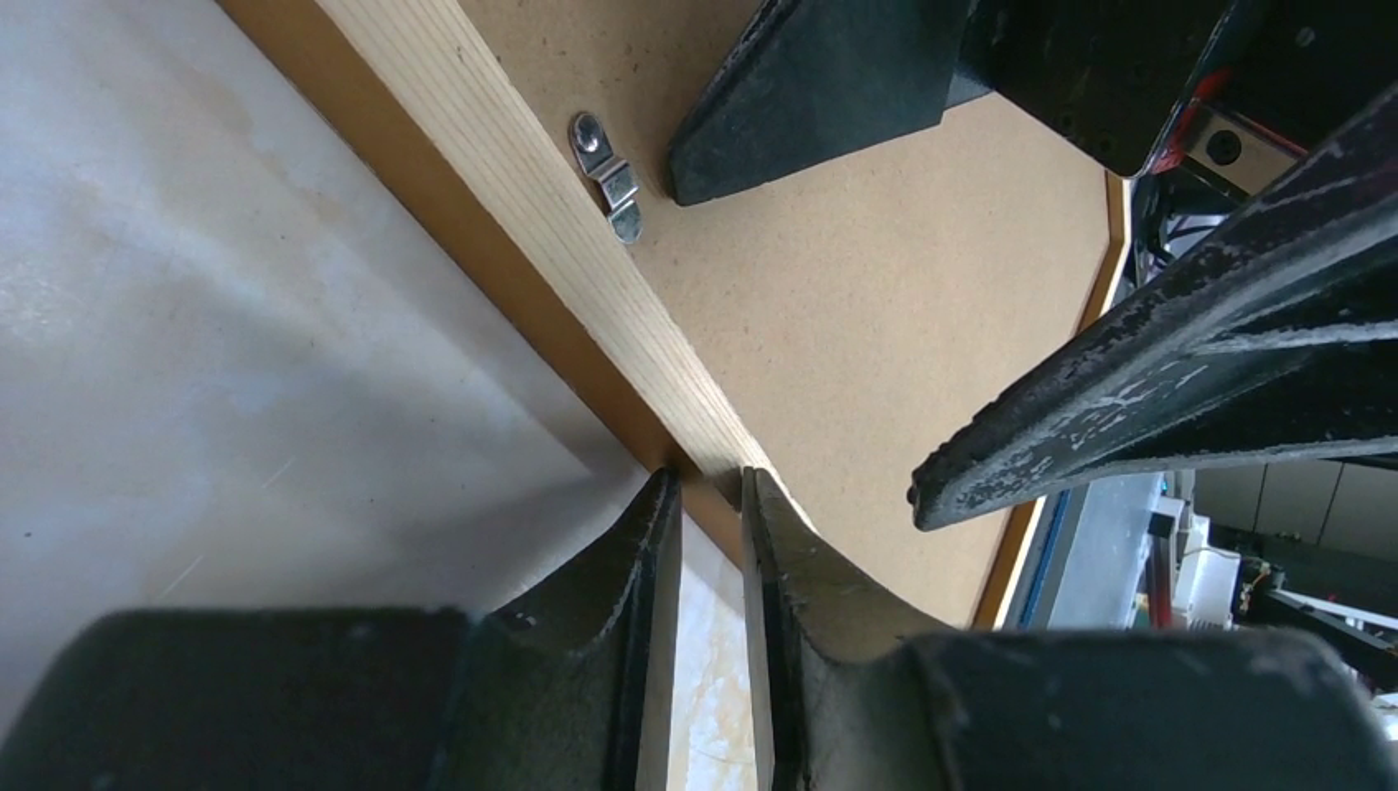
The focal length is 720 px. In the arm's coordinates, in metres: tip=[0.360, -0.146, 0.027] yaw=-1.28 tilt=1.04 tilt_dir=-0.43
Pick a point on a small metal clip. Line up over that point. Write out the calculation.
Small metal clip: at (604, 165)
Going straight down, the gripper lands at: (710, 487)
Error right in the image ≈ -0.024 m
Error up in the image ≈ 0.063 m
Image right, in the arm's axes = (cos(yaw), sin(yaw)) = (cos(-1.28), sin(-1.28)) = (0.287, -0.958)
Image up, in the arm's axes = (-sin(yaw), cos(yaw)) = (0.958, 0.287)
Move = error right * image right + error up * image up = -0.024 * (0.287, -0.958) + 0.063 * (0.958, 0.287) = (0.053, 0.041) m
Target = tip + move = (0.360, -0.146) + (0.053, 0.041) = (0.413, -0.105) m
Length of the move = sqrt(0.053^2 + 0.041^2) = 0.067 m
Lined up already (within 0.02 m)? 0.067 >= 0.02, so no
